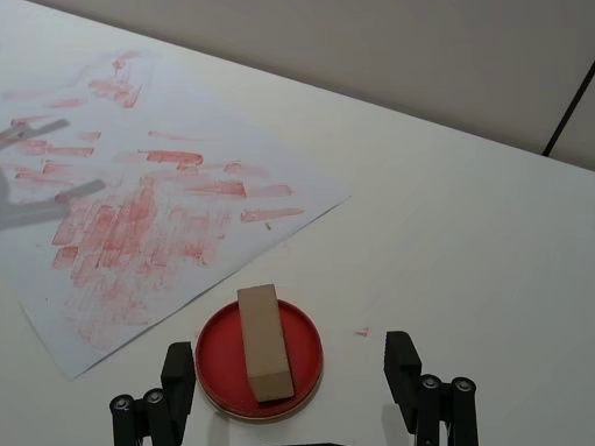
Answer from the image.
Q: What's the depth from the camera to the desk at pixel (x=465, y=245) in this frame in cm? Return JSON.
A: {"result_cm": 30.7}
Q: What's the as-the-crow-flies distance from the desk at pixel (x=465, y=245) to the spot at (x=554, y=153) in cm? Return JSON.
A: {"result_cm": 13.4}
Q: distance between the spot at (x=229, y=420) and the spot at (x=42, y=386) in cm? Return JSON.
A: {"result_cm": 9.8}
